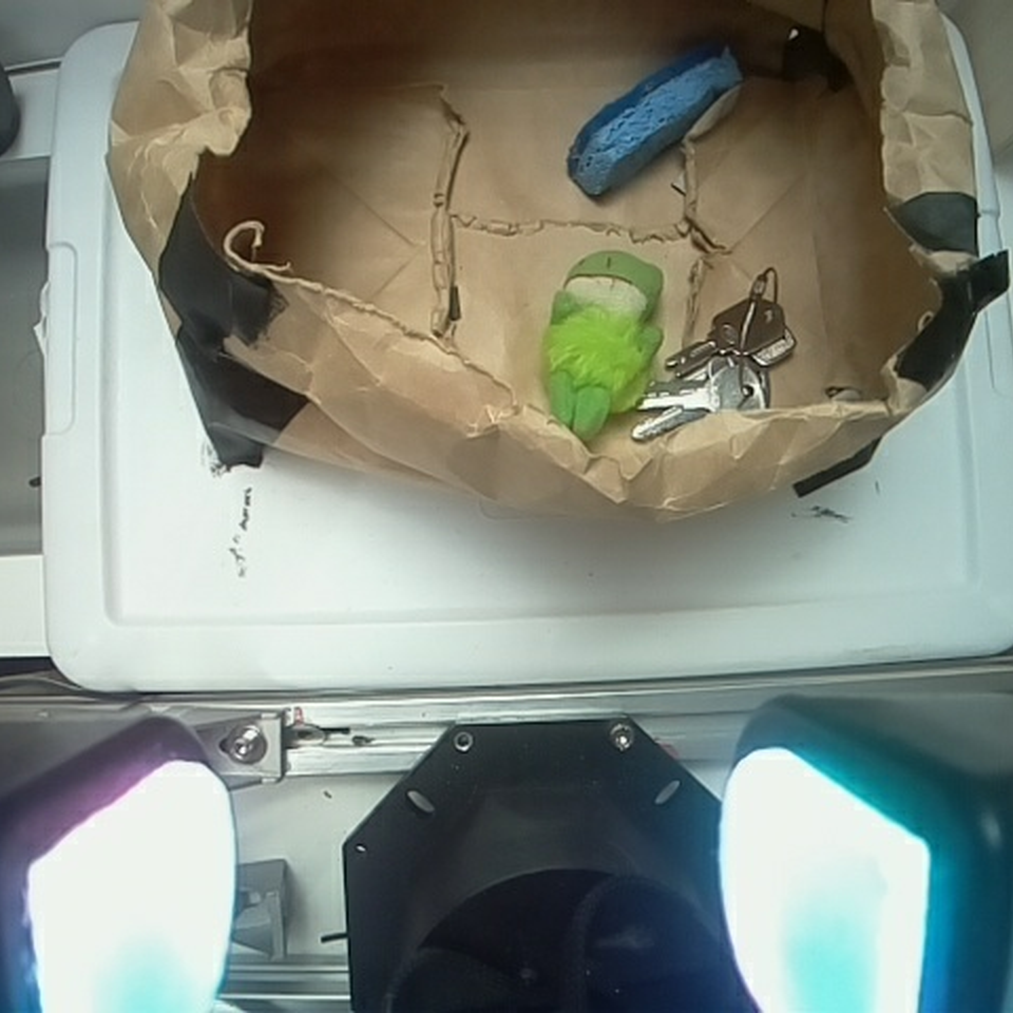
Prompt: Which horizontal direction does the green plush toy seen at (596,349) take toward the brown paper bag seen at (442,433) in this image, right or left?
Response: left

Prompt: Is the blue sponge seen at (653,117) farther from the camera than the brown paper bag seen at (442,433)? Answer farther if so, closer if not.
Response: farther

Prompt: Consider the blue sponge seen at (653,117). Is the brown paper bag seen at (442,433) to its right or its left in the image?
Response: left

